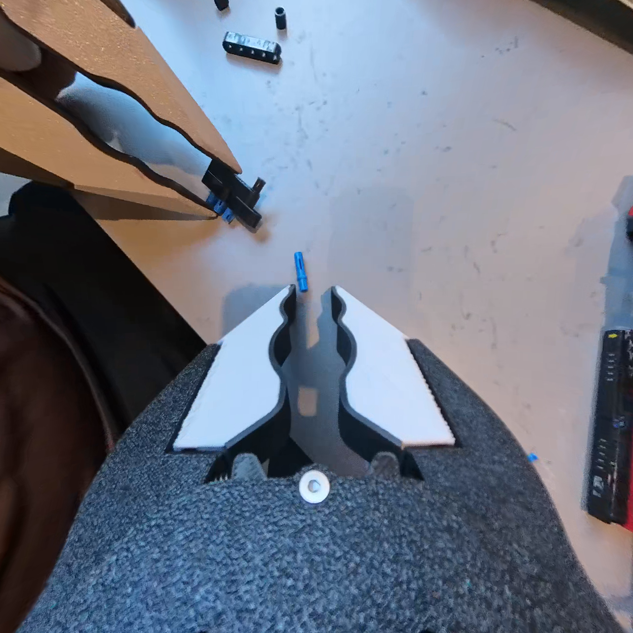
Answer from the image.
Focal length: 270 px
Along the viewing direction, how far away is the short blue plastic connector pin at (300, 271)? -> Close to 15.4 centimetres.
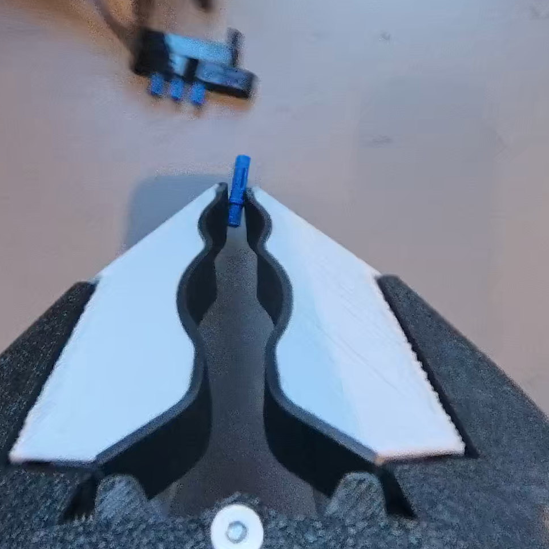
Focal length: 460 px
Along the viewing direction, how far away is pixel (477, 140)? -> Close to 17.4 centimetres.
